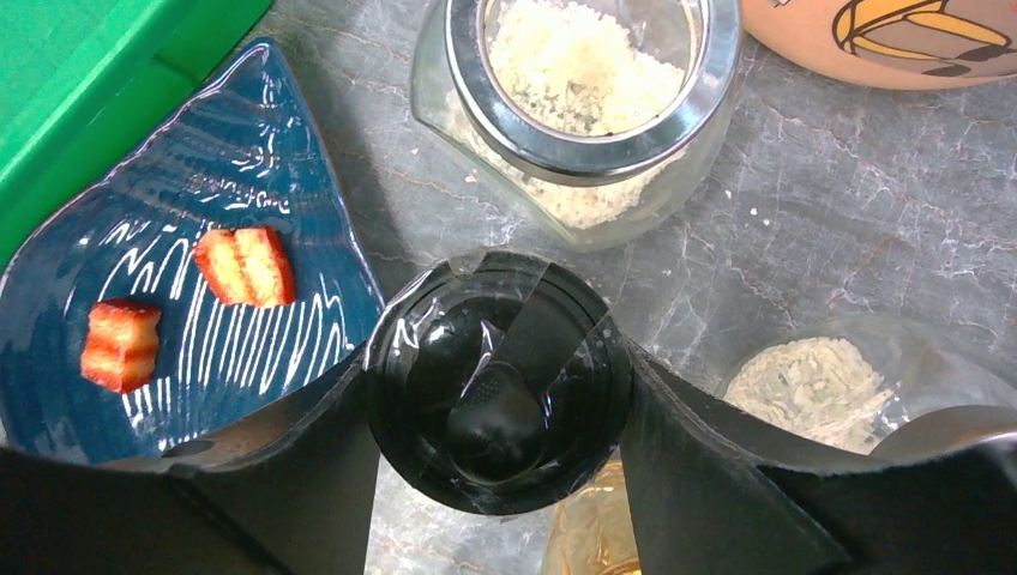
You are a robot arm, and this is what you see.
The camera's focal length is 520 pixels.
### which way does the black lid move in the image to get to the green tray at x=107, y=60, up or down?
Up.

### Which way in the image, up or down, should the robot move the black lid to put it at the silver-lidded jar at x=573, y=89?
Up.

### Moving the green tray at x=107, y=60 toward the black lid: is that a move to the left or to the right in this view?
Right.

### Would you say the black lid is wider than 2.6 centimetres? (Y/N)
Y.

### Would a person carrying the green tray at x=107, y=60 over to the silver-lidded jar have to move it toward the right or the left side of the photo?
Right.

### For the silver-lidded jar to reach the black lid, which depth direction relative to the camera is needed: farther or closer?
Closer.

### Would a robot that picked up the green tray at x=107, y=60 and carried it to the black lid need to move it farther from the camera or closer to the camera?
Closer.

